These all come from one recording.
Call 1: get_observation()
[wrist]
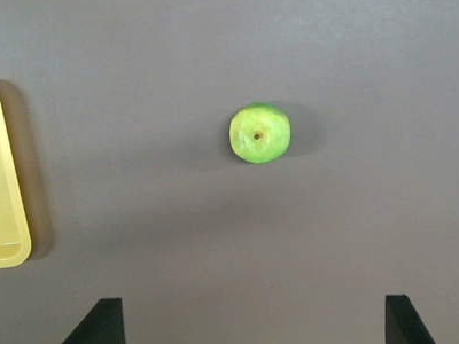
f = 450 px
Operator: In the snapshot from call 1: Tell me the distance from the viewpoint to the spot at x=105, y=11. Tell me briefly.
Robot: I'd say 60.3 centimetres.
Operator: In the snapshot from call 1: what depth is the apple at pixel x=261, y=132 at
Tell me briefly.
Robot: It's roughly 54.8 centimetres from the lens.
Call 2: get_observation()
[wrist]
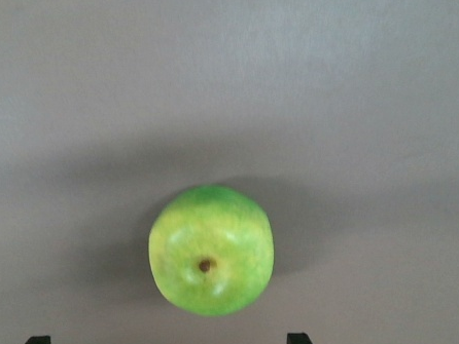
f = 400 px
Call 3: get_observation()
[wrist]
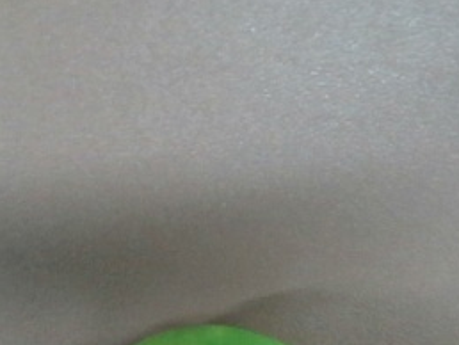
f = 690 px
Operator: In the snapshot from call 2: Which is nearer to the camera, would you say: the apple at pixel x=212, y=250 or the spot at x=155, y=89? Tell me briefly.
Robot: The apple at pixel x=212, y=250, it seems.
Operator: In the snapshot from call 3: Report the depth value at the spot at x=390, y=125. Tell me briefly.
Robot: 16.8 centimetres.
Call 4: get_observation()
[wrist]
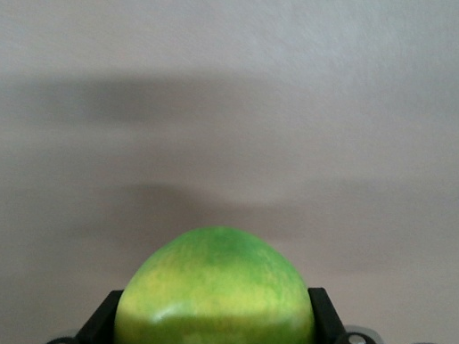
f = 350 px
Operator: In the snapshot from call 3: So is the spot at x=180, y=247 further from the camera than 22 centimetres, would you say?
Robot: No
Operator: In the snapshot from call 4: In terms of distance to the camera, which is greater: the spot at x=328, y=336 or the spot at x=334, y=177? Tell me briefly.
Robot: The spot at x=334, y=177 lies farther out.
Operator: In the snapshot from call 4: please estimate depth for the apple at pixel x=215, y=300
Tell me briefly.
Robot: Looks like 11.0 centimetres.
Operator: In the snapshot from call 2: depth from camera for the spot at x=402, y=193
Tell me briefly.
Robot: Roughly 28.3 centimetres from the viewpoint.
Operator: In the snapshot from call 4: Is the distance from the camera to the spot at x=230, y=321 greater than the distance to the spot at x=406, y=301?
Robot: No
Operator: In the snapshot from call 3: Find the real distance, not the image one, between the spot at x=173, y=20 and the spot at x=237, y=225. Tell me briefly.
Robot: I get 5.1 centimetres.
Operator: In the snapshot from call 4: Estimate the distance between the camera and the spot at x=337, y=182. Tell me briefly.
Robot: About 24.4 centimetres from the camera.
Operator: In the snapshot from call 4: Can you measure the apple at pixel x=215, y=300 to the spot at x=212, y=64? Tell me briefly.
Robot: The distance is about 15.6 centimetres.
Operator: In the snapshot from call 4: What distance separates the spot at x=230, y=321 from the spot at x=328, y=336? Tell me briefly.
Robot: Approximately 3.5 centimetres.
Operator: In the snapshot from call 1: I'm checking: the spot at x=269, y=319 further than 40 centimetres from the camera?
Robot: Yes
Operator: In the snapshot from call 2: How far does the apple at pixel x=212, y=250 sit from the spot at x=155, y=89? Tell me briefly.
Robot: I get 11.9 centimetres.
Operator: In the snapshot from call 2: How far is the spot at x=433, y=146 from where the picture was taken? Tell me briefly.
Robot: Close to 27.6 centimetres.
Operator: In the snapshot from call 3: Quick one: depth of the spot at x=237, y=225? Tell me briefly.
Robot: The depth is 17.0 centimetres.
